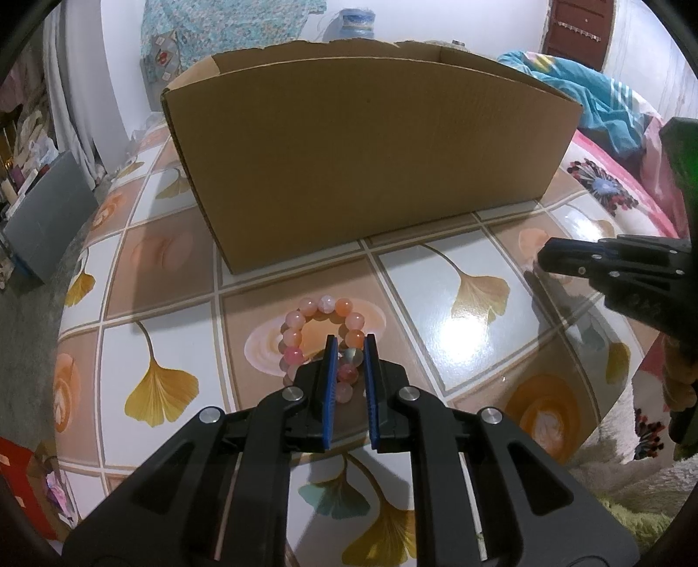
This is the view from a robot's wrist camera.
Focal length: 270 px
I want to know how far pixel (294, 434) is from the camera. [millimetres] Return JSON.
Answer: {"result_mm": 66}
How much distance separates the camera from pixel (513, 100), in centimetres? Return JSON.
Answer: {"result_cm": 11.0}
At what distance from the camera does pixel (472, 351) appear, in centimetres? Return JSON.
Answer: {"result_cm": 13.1}
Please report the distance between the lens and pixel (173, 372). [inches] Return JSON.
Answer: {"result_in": 4.5}
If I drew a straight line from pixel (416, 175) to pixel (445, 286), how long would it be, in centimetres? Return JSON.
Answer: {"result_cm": 6.8}
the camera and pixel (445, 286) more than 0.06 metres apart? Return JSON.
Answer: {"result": true}
